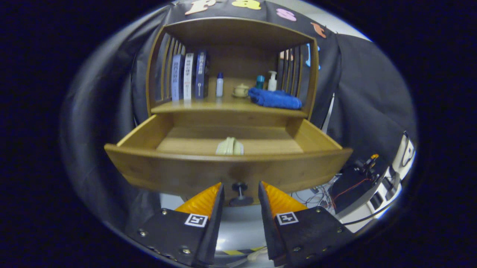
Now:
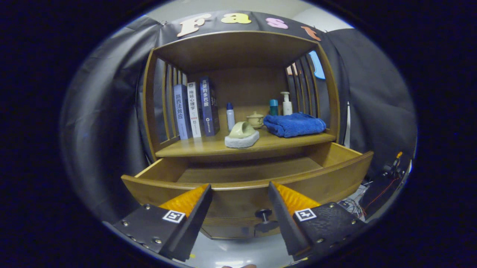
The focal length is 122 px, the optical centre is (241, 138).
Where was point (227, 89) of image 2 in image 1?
[221, 61]
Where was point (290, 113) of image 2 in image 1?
[273, 89]
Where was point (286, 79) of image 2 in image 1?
[277, 62]
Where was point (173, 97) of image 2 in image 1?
[171, 64]
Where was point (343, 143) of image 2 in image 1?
[320, 128]
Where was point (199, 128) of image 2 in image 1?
[190, 91]
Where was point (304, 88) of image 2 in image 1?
[290, 71]
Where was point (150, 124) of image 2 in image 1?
[151, 85]
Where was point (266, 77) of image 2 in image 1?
[259, 57]
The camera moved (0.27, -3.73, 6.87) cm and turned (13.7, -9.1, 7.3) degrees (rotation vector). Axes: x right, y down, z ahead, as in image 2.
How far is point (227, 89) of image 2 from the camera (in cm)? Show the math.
Same point in image 1: (221, 61)
Lens distortion: too large to triangulate
Estimated depth ~ 56.0 cm
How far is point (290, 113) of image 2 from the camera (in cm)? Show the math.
Same point in image 1: (273, 89)
Lens distortion: too large to triangulate
Estimated depth ~ 52.4 cm
